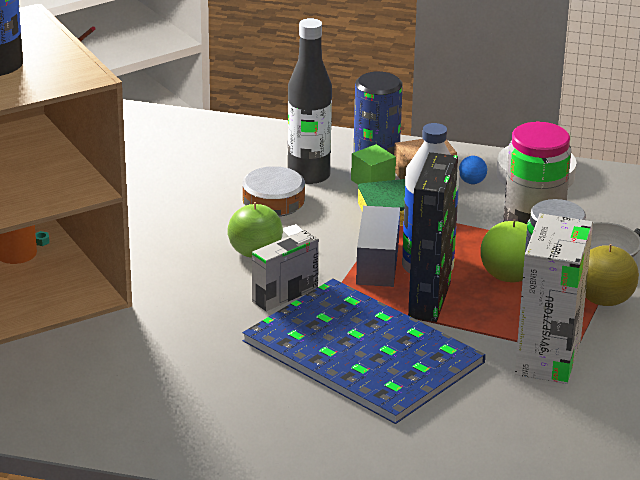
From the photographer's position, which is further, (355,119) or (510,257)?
(355,119)

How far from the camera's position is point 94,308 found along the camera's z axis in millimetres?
2348

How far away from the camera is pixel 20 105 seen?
7.045 feet

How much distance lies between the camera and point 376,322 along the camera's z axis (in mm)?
2318

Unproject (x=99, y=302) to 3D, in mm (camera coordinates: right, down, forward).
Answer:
(-275, 78, 2359)

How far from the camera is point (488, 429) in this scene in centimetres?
216.0

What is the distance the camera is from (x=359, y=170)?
2.615 m

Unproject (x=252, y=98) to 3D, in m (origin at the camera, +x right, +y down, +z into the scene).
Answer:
(-0.174, -0.364, 4.878)

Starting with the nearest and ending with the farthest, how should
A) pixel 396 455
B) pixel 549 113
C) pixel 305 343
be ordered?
pixel 396 455 → pixel 305 343 → pixel 549 113

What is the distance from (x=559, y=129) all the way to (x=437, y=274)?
0.990ft

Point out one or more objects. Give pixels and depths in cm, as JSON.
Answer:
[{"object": "can", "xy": [377, 111], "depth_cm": 262.1}, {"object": "box", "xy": [285, 270], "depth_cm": 234.9}]

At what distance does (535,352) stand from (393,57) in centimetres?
293.8

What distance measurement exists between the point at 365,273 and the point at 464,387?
24.3 centimetres

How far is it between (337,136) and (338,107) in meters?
2.102

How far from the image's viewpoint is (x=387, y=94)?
8.560ft

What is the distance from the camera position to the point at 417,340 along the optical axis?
2287 millimetres

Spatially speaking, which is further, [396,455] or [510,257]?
[510,257]

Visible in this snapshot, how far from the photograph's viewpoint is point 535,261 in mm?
2157
